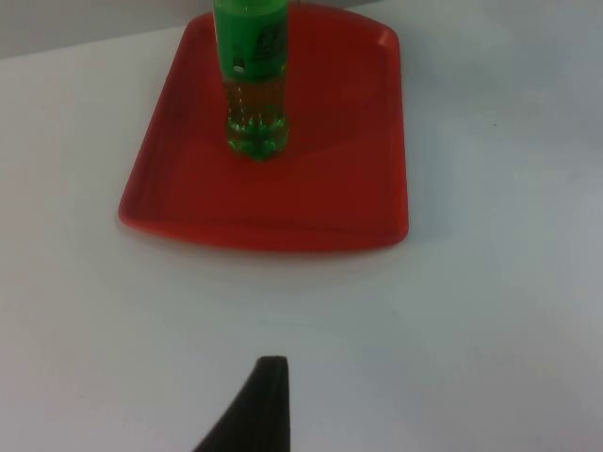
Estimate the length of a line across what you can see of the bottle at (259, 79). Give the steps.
True size ≈ 5.3 cm
Edges: (223, 80), (284, 79)
Size in pixels = √((284 − 223)² + (80 − 79)²) = 61 px
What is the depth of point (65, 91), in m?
0.63
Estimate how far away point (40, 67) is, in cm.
66.1
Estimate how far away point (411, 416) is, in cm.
40.7
